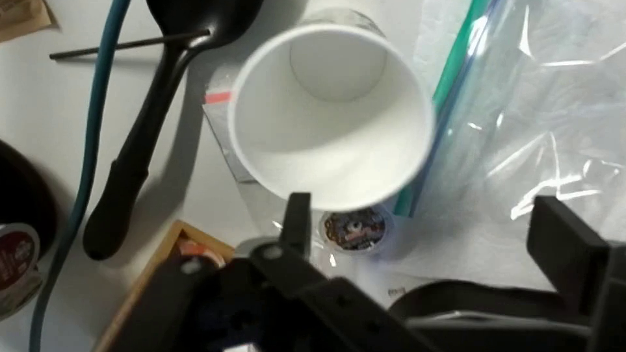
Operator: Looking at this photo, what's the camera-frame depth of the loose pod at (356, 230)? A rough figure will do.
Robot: The loose pod at (356, 230) sits about 31 centimeters away.
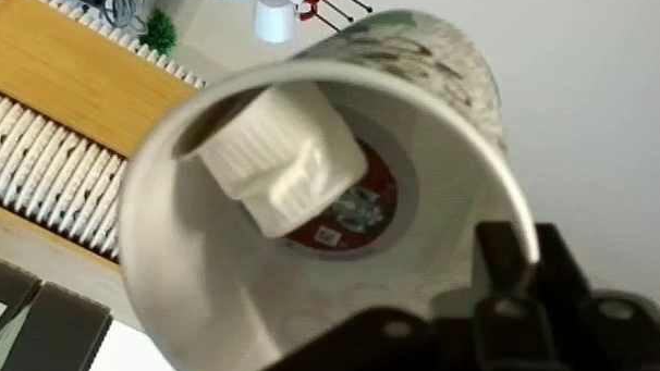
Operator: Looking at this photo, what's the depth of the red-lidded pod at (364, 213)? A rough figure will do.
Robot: The red-lidded pod at (364, 213) sits about 22 centimeters away.
